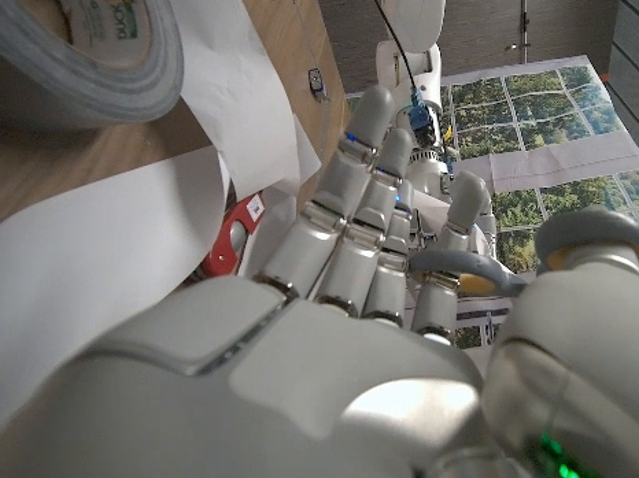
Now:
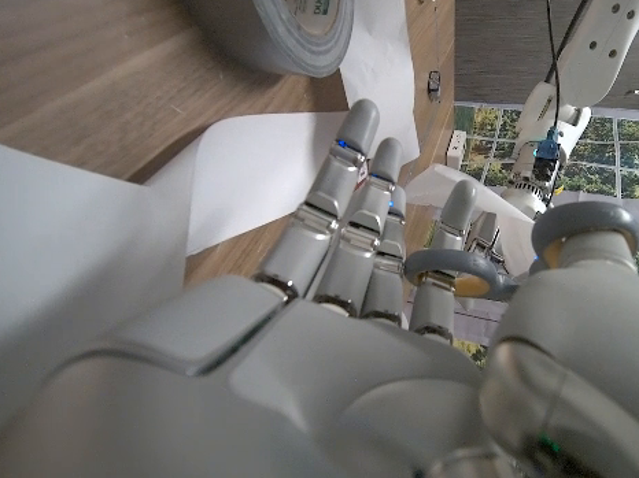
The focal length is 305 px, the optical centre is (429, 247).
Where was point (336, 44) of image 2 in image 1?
[164, 72]
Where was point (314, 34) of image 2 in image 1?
[124, 68]
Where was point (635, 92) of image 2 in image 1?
[512, 47]
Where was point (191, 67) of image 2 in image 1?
out of view
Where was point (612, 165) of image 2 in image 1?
[510, 121]
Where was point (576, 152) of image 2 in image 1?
[476, 117]
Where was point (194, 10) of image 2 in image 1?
out of view
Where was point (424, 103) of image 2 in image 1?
[312, 106]
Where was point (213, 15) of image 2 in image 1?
out of view
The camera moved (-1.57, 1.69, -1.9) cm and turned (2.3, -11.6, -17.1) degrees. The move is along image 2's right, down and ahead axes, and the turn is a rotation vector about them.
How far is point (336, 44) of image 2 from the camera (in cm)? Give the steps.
Same point in image 1: (164, 72)
Lens distortion: small, but non-square pixels can throw off triangulation
Depth by eye ≈ 24.3 cm
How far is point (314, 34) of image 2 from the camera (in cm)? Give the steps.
Same point in image 1: (124, 68)
Lens distortion: small, but non-square pixels can throw off triangulation
Depth by eye ≈ 21.9 cm
